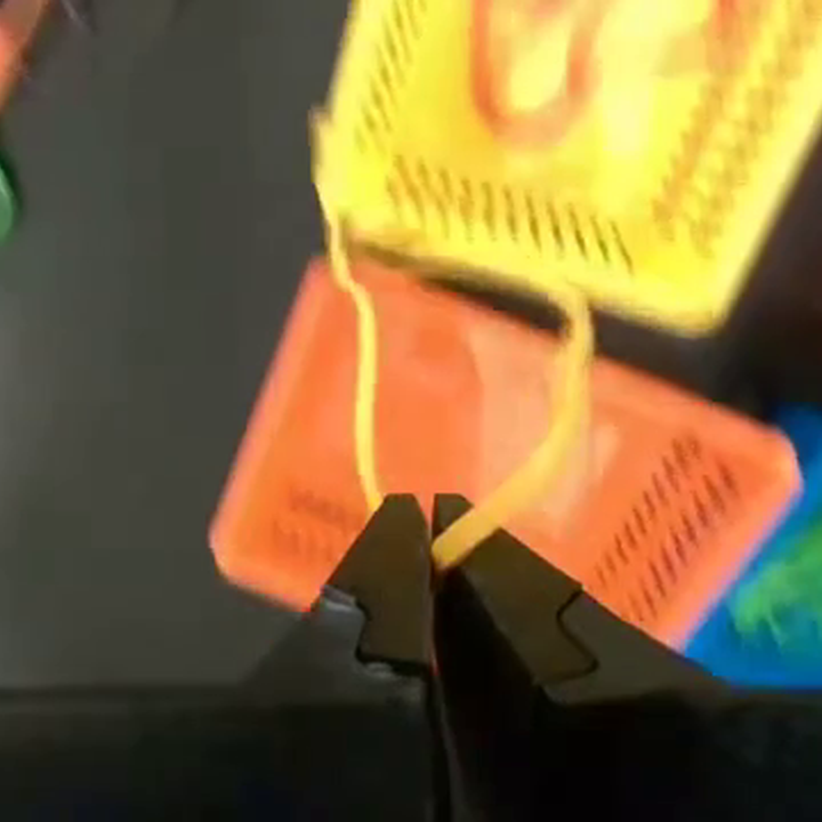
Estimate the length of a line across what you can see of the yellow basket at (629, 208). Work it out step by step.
True size ≈ 12.2 cm
Edge pixels: (318, 166), (800, 166)
Apparent size = 800 - 318 = 482 px
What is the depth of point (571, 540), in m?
0.290
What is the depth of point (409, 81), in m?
0.233
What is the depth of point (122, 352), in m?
0.286
